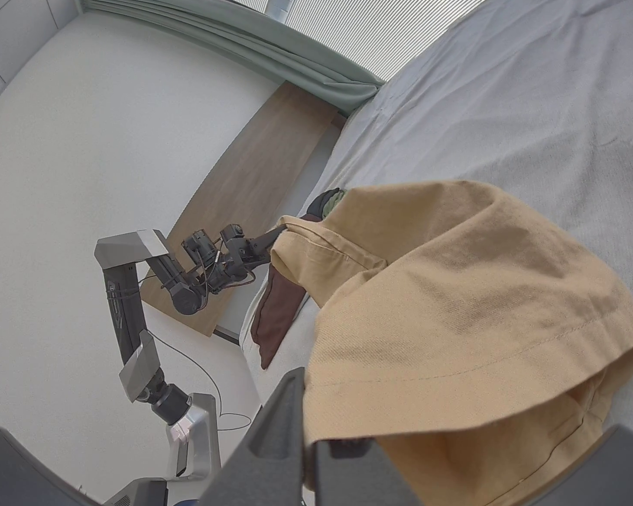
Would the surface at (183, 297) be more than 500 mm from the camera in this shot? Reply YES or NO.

NO.

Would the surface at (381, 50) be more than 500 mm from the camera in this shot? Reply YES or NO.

YES.

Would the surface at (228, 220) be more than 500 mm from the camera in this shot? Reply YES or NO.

YES.

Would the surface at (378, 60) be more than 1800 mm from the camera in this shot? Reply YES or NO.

NO.

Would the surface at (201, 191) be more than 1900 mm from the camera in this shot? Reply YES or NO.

NO.

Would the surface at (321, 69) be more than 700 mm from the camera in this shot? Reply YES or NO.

YES.

